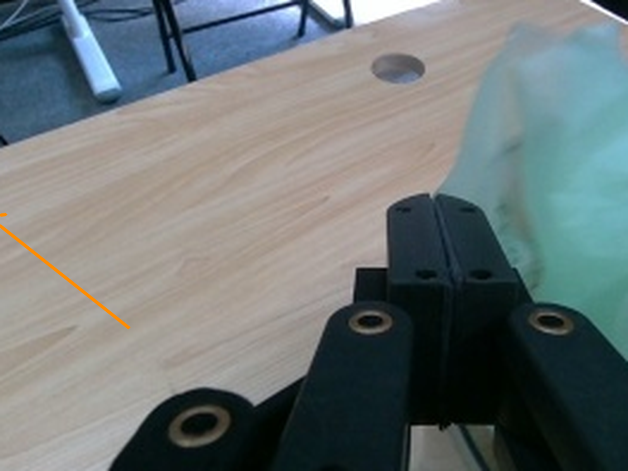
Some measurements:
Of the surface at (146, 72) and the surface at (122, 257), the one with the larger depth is the surface at (146, 72).
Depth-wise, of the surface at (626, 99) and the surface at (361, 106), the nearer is the surface at (626, 99).
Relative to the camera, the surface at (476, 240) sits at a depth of 0.093 m.
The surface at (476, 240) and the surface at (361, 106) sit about 0.363 m from each other.
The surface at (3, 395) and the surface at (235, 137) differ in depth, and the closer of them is the surface at (3, 395).
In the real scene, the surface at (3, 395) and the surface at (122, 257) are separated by 0.099 m, point to point.
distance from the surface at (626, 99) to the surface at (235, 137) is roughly 0.329 m
